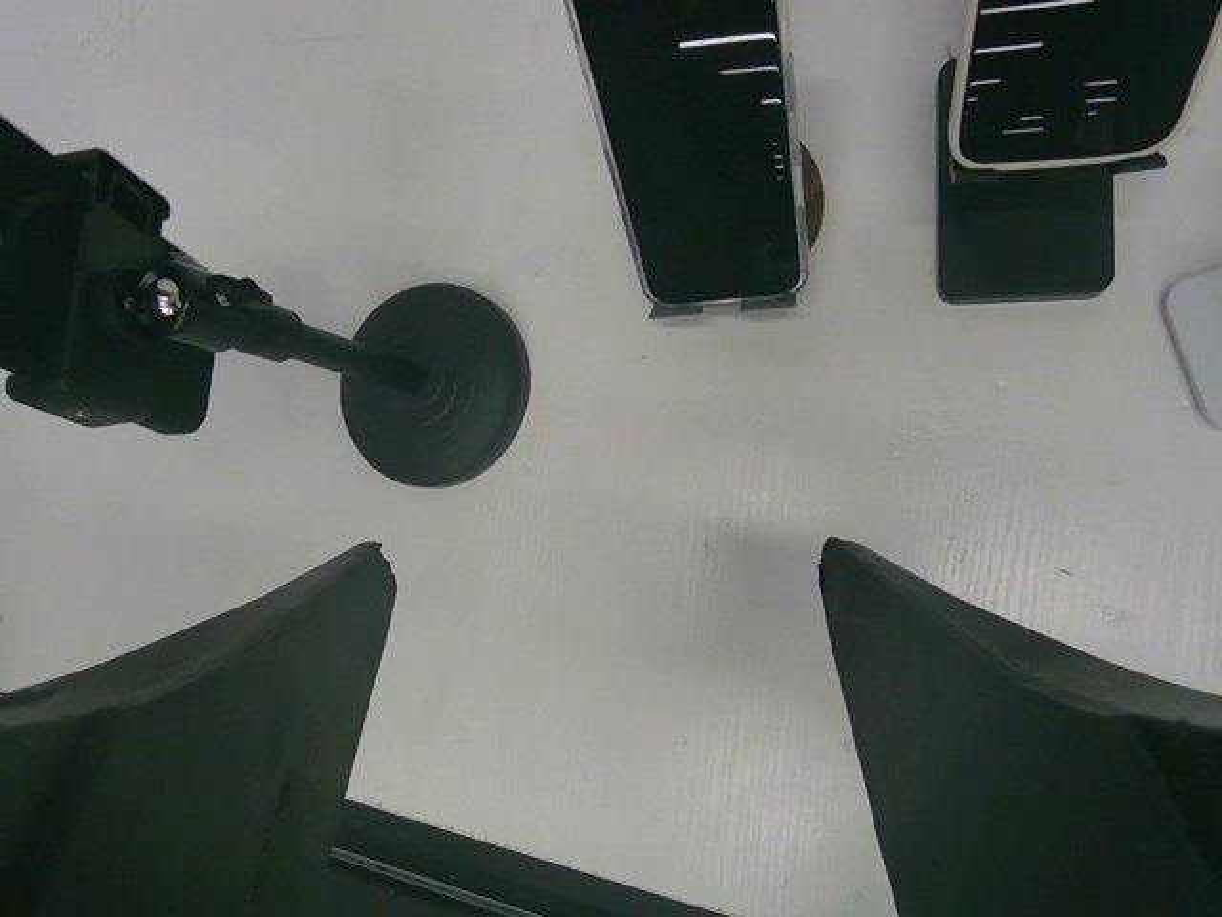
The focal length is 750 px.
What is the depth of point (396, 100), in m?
0.440
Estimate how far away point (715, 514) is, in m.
0.363
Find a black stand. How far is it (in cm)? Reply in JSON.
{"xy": [1028, 237], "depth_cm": 32.7}
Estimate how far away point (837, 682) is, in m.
0.340
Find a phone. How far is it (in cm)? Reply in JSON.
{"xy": [690, 77], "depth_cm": 27.1}
